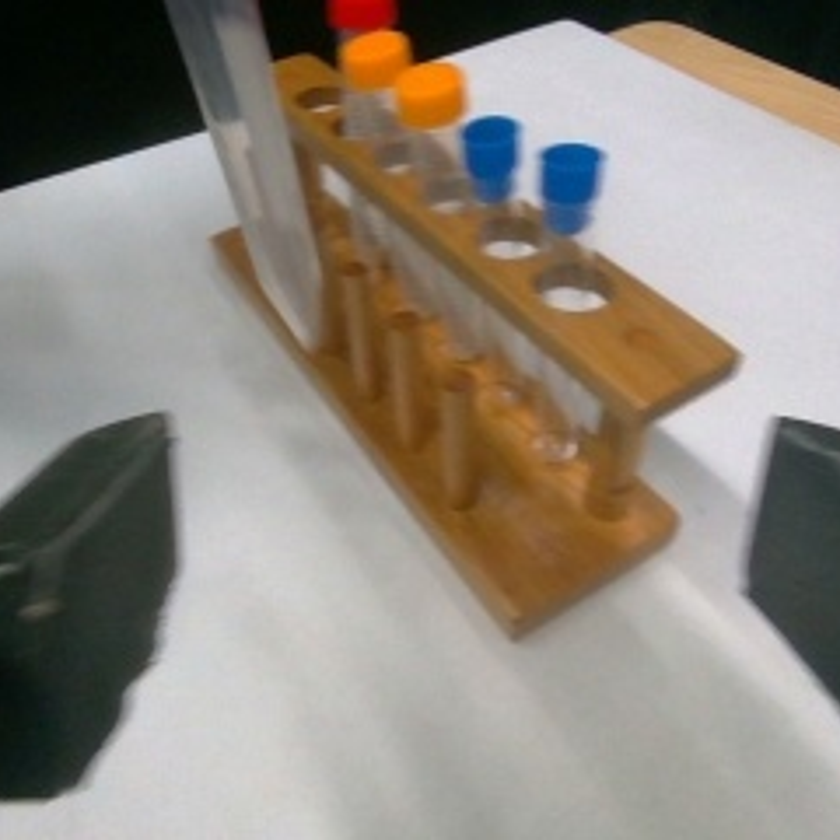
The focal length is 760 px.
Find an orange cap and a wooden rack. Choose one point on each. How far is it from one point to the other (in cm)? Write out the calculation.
Orange cap: at (432, 82), depth ≈ 21.6 cm
Wooden rack: at (544, 526), depth ≈ 24.4 cm
Gap in the image plane ≈ 13.6 cm
Depth gap = 24.4 − 21.6 = 2.8 cm
Total distance = √(gap in the image plane² + depth gap²) = √(13.6² + 2.8²) = 13.9 cm
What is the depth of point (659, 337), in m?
0.197
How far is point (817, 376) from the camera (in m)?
0.302
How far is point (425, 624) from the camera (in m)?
0.239
